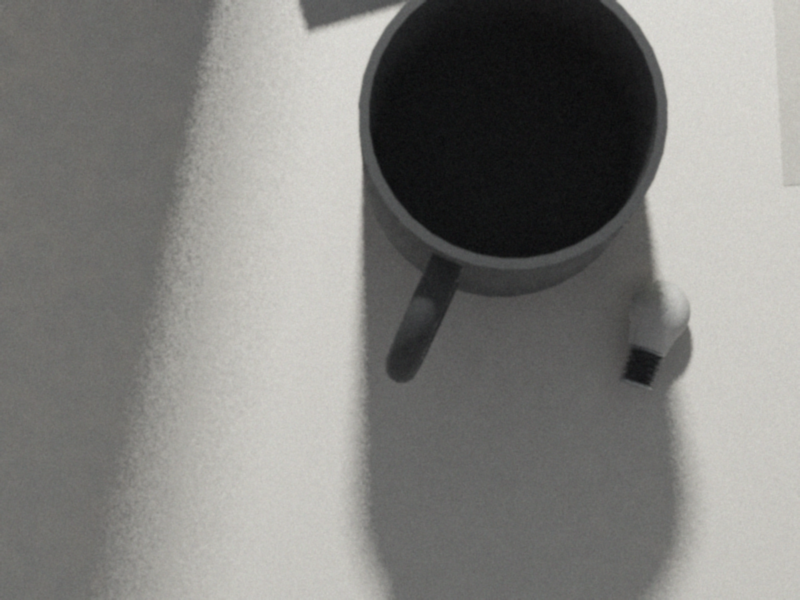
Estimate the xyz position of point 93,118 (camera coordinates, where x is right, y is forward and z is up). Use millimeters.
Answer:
(-97, 1001, 58)

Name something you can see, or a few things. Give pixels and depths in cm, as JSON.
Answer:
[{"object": "bulb", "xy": [653, 330], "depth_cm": 98.0}]

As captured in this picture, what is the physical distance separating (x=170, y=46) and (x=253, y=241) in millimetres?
68

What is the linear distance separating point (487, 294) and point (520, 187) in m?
0.036

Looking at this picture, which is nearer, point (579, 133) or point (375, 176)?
point (375, 176)

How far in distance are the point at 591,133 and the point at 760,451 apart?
4.48 inches

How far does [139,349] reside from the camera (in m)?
0.996

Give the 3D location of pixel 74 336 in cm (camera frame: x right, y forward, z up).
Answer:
(-10.3, 99.7, -1.2)

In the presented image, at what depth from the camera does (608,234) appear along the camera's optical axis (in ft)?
2.917

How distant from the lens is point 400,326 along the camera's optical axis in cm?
90.9

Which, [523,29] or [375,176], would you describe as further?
[523,29]

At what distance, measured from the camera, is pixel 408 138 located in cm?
99.7

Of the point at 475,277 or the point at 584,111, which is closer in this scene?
the point at 475,277

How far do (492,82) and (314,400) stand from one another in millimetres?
115

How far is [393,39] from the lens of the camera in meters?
0.903

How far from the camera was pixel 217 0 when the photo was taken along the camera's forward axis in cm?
100.4

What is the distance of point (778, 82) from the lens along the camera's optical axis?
1.002 meters

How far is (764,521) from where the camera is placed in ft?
3.256
